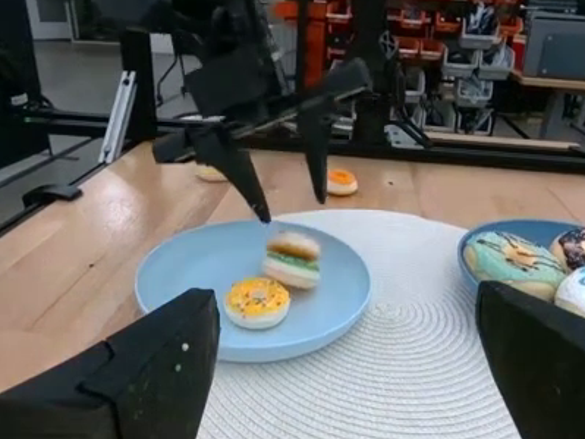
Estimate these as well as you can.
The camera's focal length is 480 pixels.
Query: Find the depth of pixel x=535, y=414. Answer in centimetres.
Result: Around 8.3 centimetres.
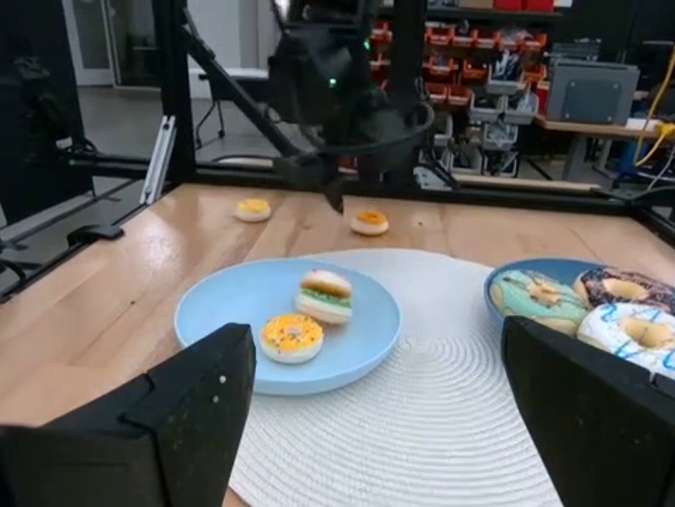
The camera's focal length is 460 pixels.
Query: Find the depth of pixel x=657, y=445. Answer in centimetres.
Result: Around 6.1 centimetres.
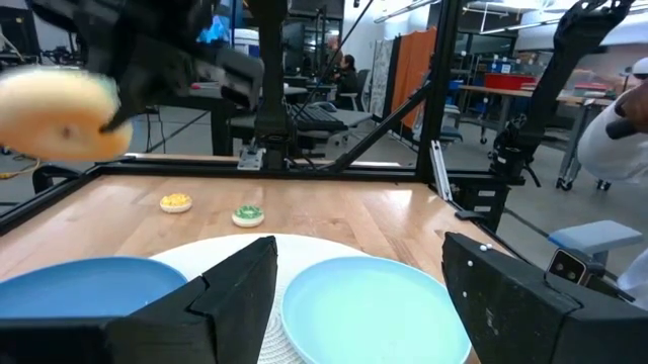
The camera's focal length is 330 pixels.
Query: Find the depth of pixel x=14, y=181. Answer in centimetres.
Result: Around 294.9 centimetres.
